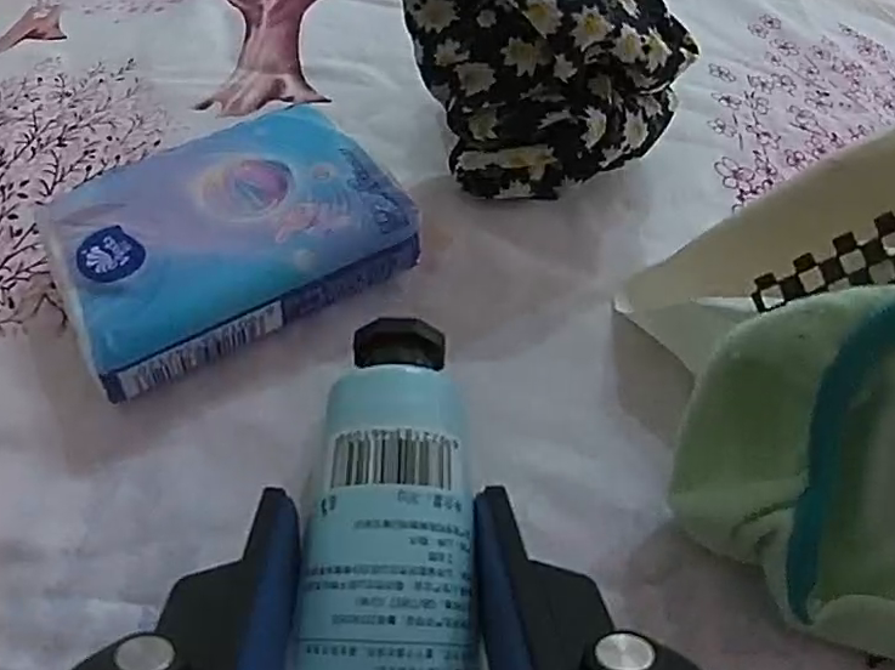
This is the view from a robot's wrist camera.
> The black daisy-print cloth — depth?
0.145 meters.
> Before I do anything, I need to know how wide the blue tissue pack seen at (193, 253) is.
0.069 meters.
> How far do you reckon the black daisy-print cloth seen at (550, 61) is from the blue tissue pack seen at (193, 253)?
0.082 meters.
